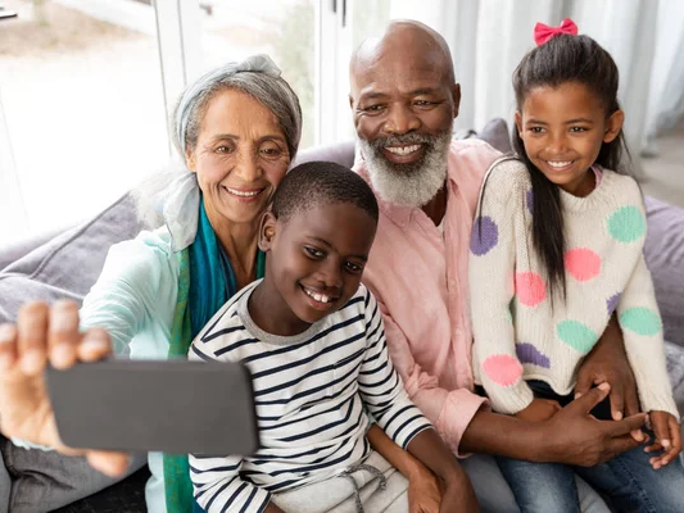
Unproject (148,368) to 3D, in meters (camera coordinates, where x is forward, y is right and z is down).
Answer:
(0.60, -0.16, 0.09)

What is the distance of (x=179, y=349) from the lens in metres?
1.23

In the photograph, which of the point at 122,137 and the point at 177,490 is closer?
the point at 177,490

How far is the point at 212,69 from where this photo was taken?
1.28 meters

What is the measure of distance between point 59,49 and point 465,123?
5.31ft

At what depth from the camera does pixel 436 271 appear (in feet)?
5.03

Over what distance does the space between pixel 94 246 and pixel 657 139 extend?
360 centimetres

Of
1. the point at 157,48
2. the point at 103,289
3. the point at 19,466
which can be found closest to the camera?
the point at 103,289

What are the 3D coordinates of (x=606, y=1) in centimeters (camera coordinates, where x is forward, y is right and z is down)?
(329, 121, -117)

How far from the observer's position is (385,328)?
4.79 feet

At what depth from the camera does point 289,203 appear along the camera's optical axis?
45.7 inches

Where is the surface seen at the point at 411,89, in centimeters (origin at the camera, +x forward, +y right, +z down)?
(142, 14, -33)

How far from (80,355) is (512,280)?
40.4 inches

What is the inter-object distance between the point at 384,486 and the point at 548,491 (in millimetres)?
332

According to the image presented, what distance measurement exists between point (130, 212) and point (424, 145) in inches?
27.6

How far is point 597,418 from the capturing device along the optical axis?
1471mm

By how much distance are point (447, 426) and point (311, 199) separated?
1.97 feet

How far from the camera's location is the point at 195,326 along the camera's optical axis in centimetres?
128

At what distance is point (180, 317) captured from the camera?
4.05 feet

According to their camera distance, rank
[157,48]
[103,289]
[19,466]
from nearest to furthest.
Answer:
[103,289]
[19,466]
[157,48]

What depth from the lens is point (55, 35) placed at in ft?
7.69

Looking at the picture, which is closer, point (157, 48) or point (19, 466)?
point (19, 466)

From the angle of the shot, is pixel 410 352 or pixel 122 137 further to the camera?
pixel 122 137
